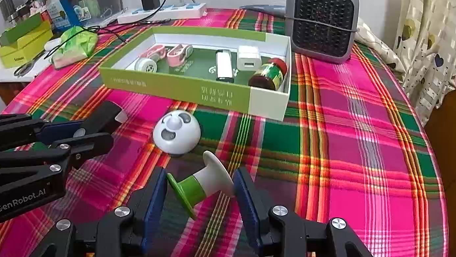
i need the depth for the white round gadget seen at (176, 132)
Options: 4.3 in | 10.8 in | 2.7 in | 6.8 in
6.8 in
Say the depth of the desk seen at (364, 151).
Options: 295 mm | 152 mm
152 mm
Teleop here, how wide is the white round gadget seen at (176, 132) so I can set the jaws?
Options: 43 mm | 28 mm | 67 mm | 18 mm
43 mm
